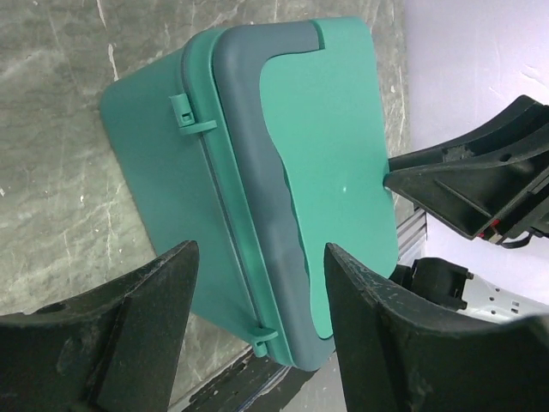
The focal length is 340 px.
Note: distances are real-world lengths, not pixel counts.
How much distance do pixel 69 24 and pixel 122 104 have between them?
7.5 cm

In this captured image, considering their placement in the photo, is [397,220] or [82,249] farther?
[397,220]

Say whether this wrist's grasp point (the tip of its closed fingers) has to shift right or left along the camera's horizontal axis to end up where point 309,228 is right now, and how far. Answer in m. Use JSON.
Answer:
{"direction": "right", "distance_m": 0.020}

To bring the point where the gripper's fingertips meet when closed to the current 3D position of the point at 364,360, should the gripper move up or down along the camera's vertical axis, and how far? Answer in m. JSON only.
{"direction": "down", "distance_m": 0.021}

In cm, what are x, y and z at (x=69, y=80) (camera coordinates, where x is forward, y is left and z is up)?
(23.5, 14.4, 9.1)

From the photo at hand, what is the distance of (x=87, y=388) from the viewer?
0.217 ft

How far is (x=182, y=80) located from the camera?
0.162 m

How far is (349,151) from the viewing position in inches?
8.82

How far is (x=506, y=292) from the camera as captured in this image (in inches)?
18.35

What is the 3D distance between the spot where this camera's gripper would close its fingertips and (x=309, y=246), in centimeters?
5.4

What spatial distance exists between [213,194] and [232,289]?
0.216ft

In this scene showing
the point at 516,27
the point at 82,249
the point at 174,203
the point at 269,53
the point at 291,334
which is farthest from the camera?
the point at 516,27

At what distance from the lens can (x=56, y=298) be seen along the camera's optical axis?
0.781 feet

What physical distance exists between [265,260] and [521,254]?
0.727 metres

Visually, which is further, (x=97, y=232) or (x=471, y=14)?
(x=471, y=14)

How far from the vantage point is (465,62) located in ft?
2.150

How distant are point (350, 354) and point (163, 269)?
6.4cm

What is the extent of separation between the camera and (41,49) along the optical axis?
222 millimetres

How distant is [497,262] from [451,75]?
41.0cm

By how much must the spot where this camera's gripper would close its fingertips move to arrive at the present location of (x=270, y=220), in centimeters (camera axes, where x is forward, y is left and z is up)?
(2.5, 0.3, 1.3)

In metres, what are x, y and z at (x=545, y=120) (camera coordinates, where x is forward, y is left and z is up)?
(0.244, -0.200, 0.064)

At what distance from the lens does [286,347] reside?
0.669 feet

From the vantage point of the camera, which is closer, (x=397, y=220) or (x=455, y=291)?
(x=455, y=291)

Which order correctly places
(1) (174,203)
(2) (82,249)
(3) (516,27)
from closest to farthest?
(1) (174,203) → (2) (82,249) → (3) (516,27)

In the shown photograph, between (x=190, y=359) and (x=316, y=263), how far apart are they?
19.9cm

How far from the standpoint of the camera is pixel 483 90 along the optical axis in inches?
25.55

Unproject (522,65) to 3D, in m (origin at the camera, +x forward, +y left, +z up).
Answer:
(0.600, -0.450, 0.257)
